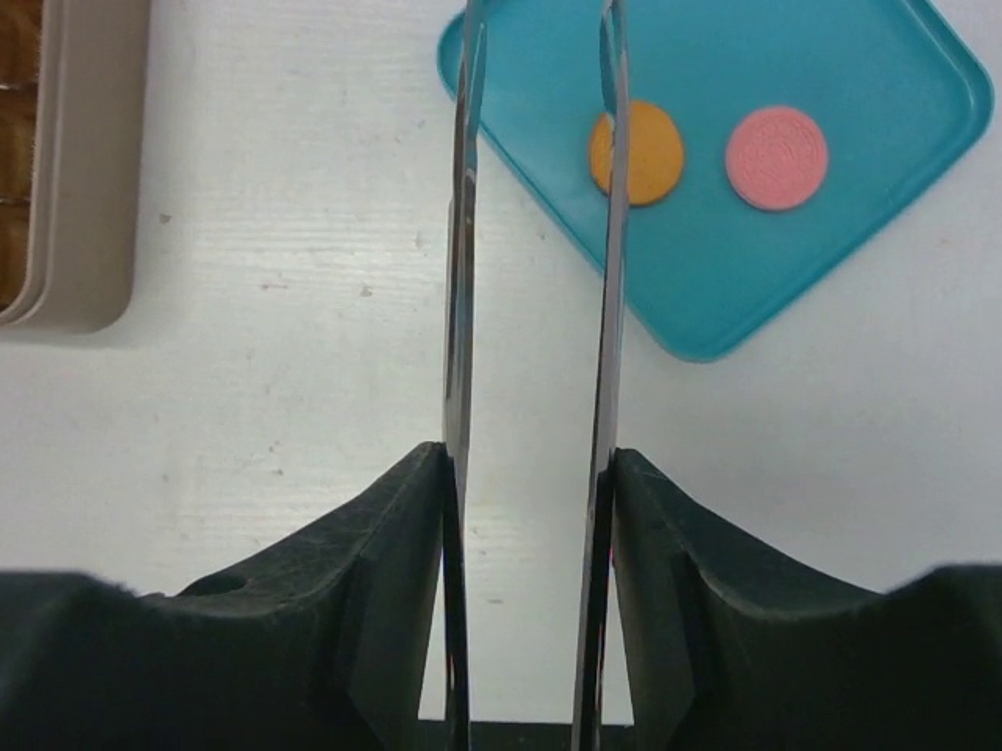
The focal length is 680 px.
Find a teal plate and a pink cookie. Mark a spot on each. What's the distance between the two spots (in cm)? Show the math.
Teal plate: pixel (863, 61), depth ≈ 29.9 cm
Pink cookie: pixel (775, 144), depth ≈ 29.3 cm
Offset across the image ≈ 5.7 cm
Depth offset = 29.9 - 29.3 = 0.6 cm
Total distance = sqrt(offset across the image^2 + depth offset^2) = sqrt(5.7^2 + 0.6^2) = 5.7 cm
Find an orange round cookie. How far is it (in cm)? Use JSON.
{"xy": [656, 140], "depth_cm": 28.9}
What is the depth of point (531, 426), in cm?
30.4
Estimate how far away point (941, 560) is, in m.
0.31
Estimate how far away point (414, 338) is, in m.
0.30
